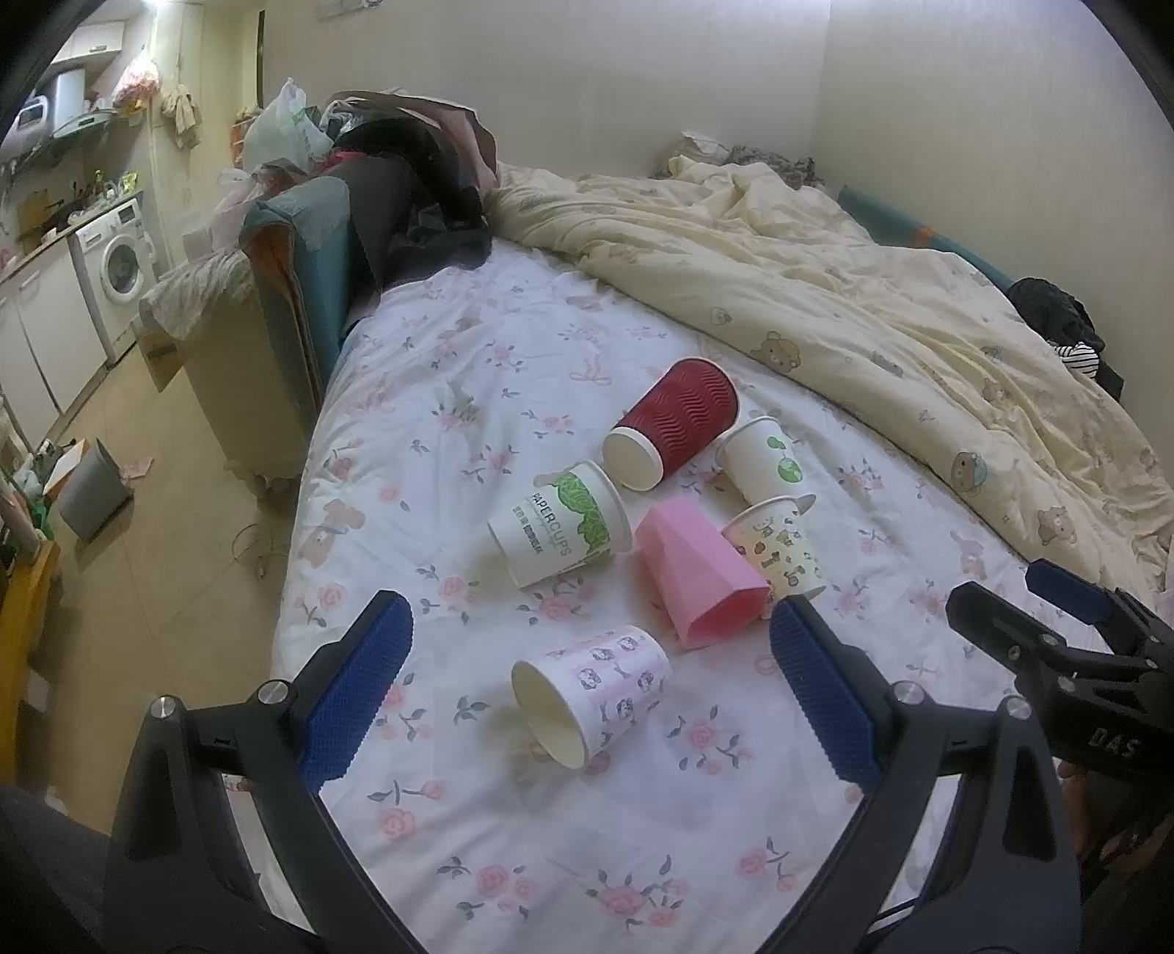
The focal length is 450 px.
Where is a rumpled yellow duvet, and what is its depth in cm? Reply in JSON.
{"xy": [881, 309], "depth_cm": 66.7}
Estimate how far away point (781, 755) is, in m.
0.23
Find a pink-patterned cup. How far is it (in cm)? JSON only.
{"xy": [591, 694], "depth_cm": 20.3}
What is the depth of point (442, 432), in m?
0.41
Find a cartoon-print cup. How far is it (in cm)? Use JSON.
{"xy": [782, 544], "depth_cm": 29.1}
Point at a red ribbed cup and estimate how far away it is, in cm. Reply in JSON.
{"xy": [676, 423], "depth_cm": 38.2}
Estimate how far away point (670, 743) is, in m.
0.24
